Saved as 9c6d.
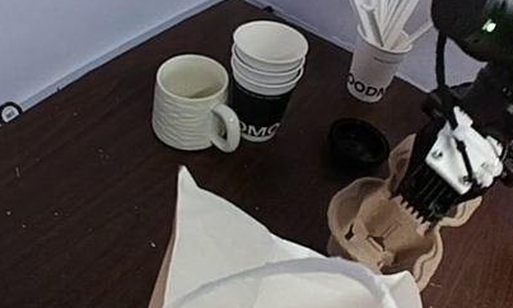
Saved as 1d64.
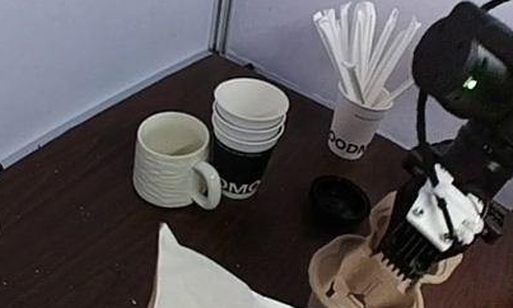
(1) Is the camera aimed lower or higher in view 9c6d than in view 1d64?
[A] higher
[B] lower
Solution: B
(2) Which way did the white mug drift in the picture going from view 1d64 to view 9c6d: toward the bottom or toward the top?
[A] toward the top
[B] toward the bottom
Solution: A
